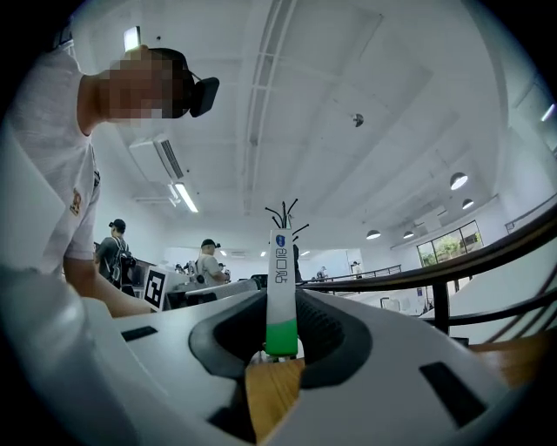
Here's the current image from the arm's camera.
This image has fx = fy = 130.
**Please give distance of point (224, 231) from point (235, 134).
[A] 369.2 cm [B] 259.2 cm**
[A]

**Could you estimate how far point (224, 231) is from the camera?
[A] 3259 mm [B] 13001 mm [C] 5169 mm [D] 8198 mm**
[C]

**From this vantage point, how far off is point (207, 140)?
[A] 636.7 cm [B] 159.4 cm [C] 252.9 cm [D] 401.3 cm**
[C]

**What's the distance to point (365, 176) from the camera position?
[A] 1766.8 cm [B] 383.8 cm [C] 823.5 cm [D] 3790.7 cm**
[B]

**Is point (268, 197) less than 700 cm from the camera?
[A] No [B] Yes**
[B]

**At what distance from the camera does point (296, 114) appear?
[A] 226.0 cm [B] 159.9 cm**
[A]

